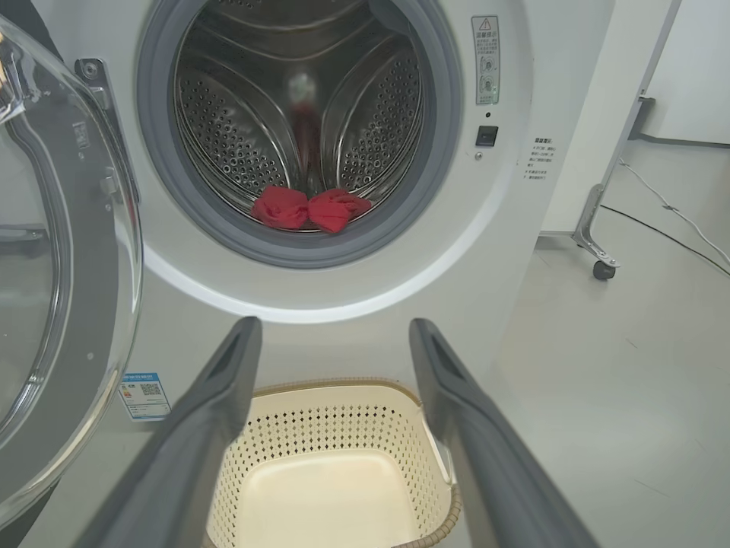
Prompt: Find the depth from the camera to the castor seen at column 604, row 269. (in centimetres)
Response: 107.3 cm

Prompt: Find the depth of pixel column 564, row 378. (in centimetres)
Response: 73.8 cm

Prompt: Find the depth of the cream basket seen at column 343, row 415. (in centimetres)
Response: 52.2 cm

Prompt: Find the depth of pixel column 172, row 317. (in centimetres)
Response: 44.1 cm

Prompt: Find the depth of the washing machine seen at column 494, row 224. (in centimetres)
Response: 44.7 cm

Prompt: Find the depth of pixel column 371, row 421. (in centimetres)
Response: 53.1 cm

